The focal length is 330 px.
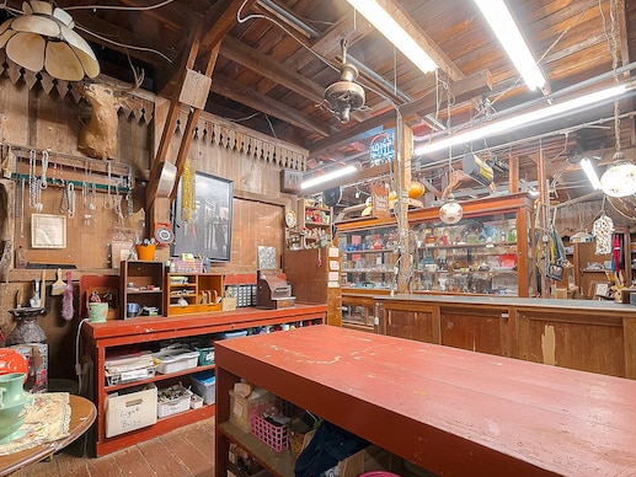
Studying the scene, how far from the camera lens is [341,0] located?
2607mm

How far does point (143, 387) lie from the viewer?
117 inches

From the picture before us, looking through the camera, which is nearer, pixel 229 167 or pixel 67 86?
pixel 67 86

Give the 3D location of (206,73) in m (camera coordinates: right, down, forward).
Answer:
(-0.98, -1.45, 2.91)

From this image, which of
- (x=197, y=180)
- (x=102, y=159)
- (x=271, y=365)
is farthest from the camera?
(x=197, y=180)

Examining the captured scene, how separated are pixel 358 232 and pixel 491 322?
4.34m

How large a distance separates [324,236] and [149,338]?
334cm

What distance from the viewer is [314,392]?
118 centimetres

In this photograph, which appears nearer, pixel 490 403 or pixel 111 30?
pixel 490 403

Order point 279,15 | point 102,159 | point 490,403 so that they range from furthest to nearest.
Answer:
point 102,159, point 279,15, point 490,403

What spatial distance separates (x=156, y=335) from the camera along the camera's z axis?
278 cm

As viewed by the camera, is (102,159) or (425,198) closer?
(102,159)

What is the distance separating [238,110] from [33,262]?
282 cm

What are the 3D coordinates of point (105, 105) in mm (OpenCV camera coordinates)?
(-1896, -1192, 2989)

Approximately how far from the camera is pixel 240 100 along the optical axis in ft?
12.8

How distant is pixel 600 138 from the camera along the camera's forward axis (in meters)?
5.17

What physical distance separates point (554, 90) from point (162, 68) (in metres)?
4.47

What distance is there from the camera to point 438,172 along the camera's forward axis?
7042 millimetres

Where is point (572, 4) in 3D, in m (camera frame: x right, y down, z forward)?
(2.08, -1.91, 2.64)

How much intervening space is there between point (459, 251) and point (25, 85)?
19.8 feet

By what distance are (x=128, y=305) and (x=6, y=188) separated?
130 cm

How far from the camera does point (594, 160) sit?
5.20 m

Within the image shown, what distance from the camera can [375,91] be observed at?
371cm
